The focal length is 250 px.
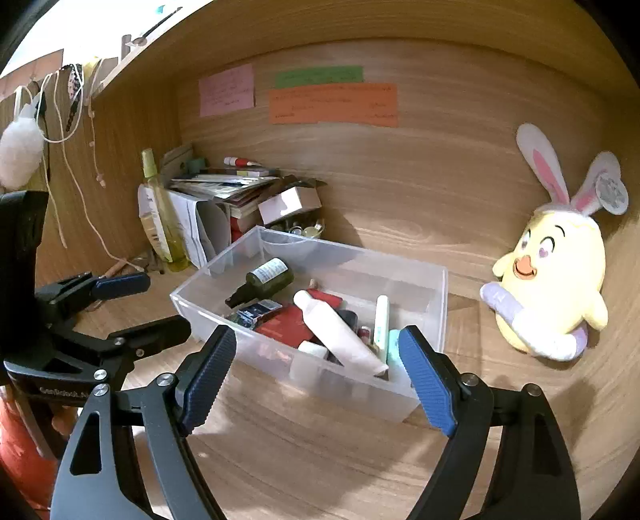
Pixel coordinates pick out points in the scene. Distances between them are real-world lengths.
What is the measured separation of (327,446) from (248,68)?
1.746ft

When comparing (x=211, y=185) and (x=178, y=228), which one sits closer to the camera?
(x=211, y=185)

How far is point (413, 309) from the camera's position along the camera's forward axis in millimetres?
298

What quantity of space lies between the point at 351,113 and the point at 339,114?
0.061 ft

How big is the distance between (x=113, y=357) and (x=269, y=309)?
0.202m

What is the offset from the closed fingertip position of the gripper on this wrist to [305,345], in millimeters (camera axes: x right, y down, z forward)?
(-11, 38, 95)

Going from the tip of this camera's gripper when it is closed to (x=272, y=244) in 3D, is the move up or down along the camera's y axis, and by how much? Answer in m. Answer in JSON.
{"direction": "up", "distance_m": 0.066}

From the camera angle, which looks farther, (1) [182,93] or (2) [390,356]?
(1) [182,93]

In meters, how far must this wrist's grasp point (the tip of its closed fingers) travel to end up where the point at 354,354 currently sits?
0.098

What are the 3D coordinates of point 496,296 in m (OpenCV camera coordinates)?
(0.197, 0.033, 0.215)

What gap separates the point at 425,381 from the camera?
8.2cm

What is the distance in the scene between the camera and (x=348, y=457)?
0.536ft

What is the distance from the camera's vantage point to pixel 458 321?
0.278 m

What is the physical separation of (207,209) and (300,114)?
0.669ft

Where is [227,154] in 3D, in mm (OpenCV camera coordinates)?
(-174, -221, 435)

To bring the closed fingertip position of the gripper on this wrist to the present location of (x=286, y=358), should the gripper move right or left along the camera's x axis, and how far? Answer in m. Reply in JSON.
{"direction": "left", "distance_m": 0.024}

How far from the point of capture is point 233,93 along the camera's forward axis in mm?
354

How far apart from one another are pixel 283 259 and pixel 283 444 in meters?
0.227

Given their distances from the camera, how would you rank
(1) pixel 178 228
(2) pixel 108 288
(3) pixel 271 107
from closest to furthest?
(2) pixel 108 288
(3) pixel 271 107
(1) pixel 178 228

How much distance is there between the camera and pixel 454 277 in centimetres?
35.0

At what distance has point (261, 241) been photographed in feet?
1.154

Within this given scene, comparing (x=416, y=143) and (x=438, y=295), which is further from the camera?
(x=416, y=143)

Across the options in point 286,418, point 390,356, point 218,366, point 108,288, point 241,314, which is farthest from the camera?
point 241,314

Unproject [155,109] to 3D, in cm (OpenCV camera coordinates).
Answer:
(-34.5, -33.6, 36.9)

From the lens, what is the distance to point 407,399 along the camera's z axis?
0.153 metres

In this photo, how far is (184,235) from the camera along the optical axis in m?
0.382

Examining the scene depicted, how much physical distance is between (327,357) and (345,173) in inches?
10.54
